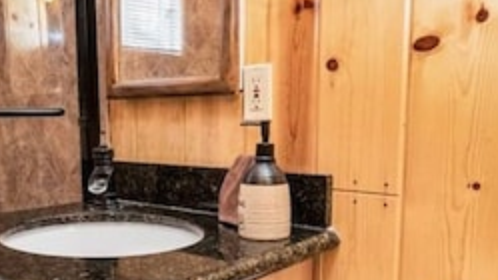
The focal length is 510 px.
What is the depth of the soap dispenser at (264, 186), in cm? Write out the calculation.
Edges: (264, 141), (264, 241)
True span ≈ 17.2 cm
Apparent span = 241 - 141 = 100 px
Distance from the camera = focal length * true span / apparent span = 510 * 17.2 / 100 = 87.7 cm
